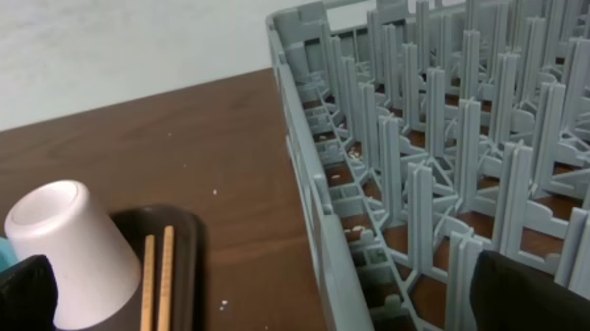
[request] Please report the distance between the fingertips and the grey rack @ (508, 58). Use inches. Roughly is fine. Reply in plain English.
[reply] The gap between the jaw tips and the grey rack @ (508, 58) is about 12 in.
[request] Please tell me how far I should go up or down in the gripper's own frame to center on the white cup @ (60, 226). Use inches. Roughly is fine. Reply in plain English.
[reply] The gripper's vertical error to the white cup @ (60, 226), expressed in its own frame, is 4 in down.
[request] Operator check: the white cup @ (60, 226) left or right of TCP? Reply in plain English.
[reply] The white cup @ (60, 226) is positioned to the gripper's left.
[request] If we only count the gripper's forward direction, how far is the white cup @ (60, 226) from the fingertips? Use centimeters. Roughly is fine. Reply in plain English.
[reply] The approach depth from the fingertips to the white cup @ (60, 226) is about 15 cm.
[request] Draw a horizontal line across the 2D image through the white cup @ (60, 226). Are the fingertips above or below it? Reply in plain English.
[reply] The fingertips appear below the white cup @ (60, 226) in the 2D image.
